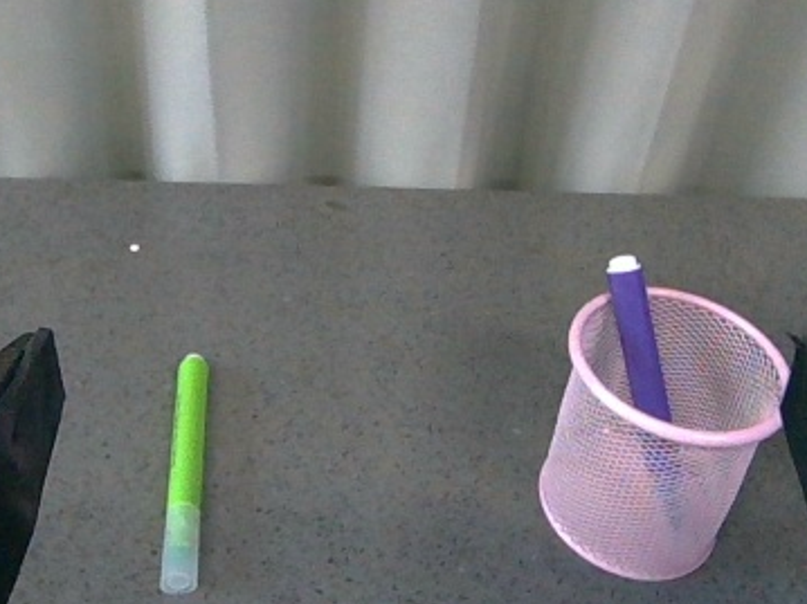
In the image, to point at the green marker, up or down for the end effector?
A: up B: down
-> B
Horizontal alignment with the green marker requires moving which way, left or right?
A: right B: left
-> B
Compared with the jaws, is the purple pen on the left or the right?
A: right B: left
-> A
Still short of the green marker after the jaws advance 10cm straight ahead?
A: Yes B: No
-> A
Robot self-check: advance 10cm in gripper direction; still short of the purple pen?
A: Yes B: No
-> A
